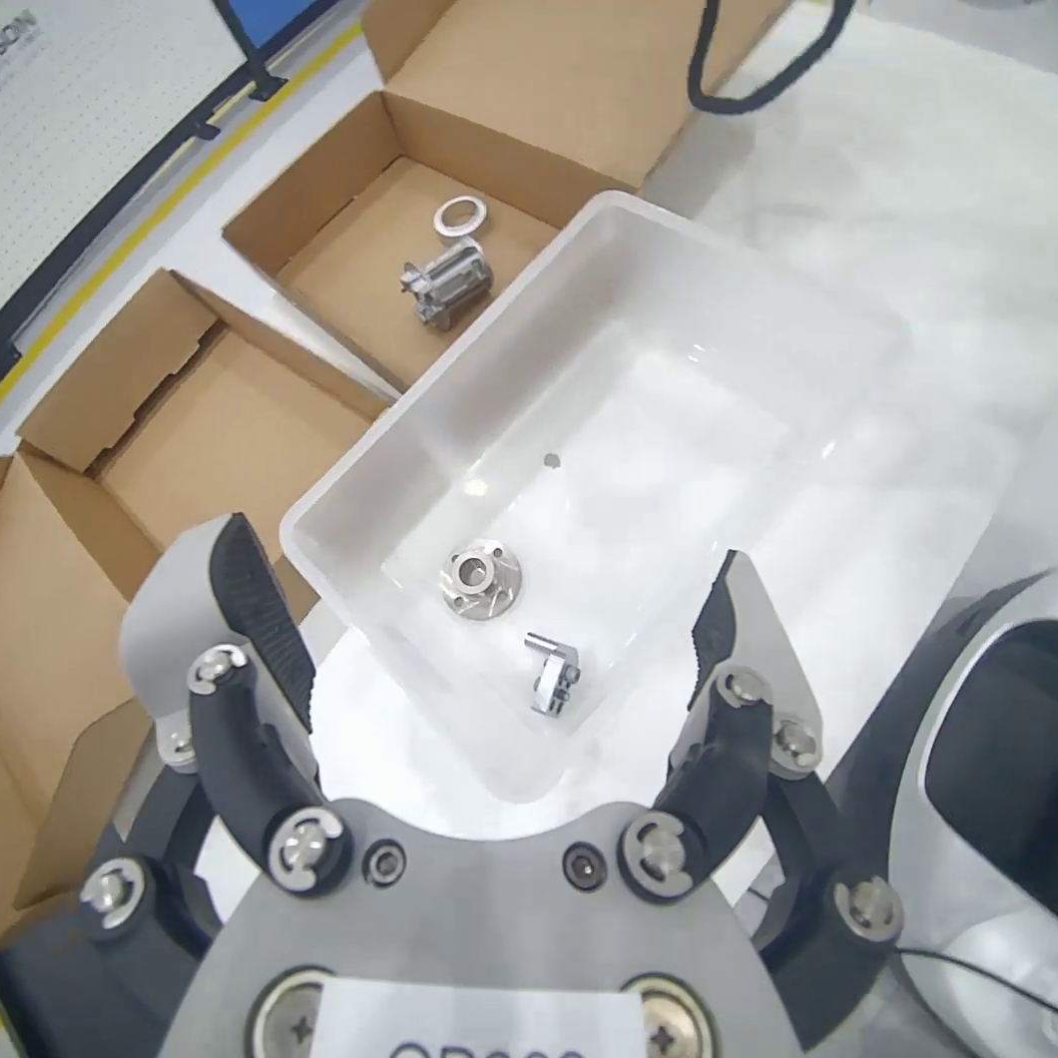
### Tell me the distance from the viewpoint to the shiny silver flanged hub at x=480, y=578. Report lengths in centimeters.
It's 32.6 cm away.

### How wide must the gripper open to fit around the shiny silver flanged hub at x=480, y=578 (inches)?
Something like 2.2 in.

